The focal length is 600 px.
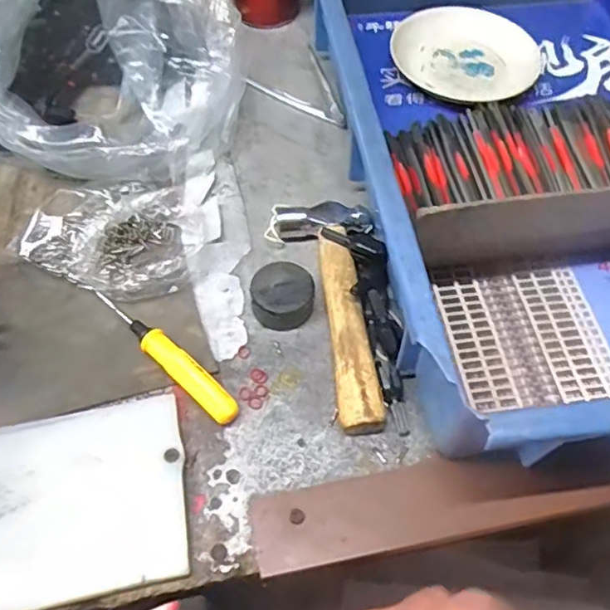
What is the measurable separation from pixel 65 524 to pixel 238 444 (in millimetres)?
93

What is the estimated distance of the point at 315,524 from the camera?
11.86 inches

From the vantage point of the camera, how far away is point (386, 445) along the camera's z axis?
32.6 centimetres

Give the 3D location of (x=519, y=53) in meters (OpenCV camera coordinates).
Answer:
(0.180, -0.212, 0.502)

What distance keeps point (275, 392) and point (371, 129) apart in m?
0.160

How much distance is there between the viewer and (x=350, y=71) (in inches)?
14.66

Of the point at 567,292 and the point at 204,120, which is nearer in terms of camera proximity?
the point at 567,292

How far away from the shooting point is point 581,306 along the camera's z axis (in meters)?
0.373

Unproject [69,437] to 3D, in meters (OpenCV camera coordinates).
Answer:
(-0.125, 0.070, 0.316)

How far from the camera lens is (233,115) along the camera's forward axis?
438 mm

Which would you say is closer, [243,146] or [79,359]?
[79,359]

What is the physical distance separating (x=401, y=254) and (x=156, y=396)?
15.7cm

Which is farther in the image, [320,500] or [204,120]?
[204,120]

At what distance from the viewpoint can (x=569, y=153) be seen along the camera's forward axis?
0.411 m

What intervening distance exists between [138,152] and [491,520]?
31.0cm

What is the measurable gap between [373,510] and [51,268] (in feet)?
0.808

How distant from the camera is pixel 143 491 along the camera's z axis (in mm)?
303

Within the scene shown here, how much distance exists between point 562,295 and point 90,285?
0.295m

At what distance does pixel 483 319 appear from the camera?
1.201 ft

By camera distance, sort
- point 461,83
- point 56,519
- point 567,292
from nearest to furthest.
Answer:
point 56,519, point 567,292, point 461,83

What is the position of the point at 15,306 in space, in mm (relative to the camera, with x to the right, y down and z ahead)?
(-176, 1, 364)

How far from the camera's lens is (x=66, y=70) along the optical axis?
460 millimetres

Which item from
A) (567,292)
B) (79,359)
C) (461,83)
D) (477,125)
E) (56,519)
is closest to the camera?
(56,519)
